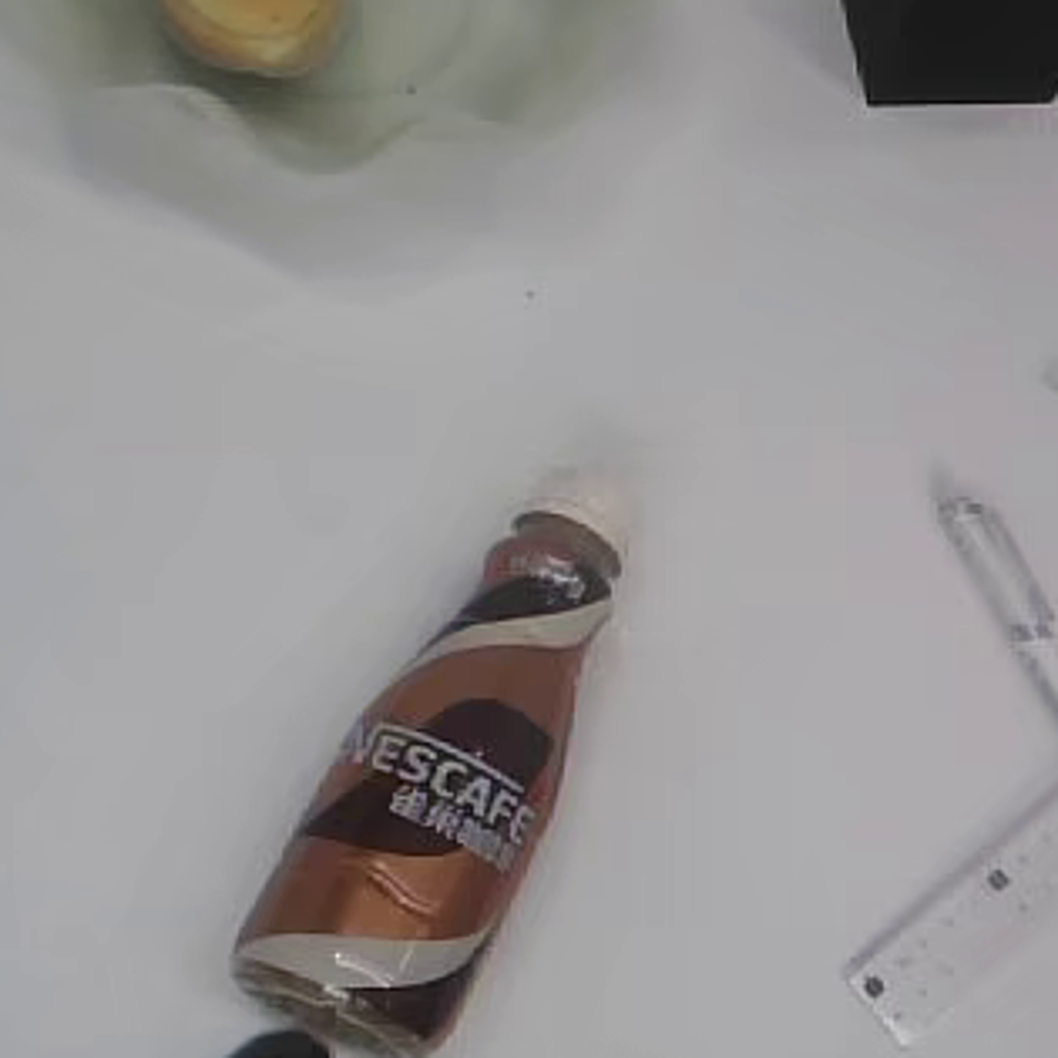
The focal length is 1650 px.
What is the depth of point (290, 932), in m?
0.394
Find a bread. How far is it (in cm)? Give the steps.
Pixel: (263, 18)
Endpoints: (169, 18), (340, 18)
Size in the image = 340 − 169 = 171 px
Actual size ≈ 4.8 cm
Distance from the camera = focal length × actual size ÷ size in the image = 1650 × 4.8 ÷ 171 = 46.3 cm
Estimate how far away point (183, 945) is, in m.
0.439
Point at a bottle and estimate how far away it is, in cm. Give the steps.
Pixel: (398, 874)
Endpoints: (367, 711), (553, 804)
Size in the image = √((553 − 367)² + (804 − 711)²) = 208 px
Actual size ≈ 5.3 cm
Distance from the camera = focal length × actual size ÷ size in the image = 1650 × 5.3 ÷ 208 = 42.0 cm
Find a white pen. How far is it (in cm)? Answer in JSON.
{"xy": [982, 539], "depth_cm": 51.9}
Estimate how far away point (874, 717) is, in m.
0.502
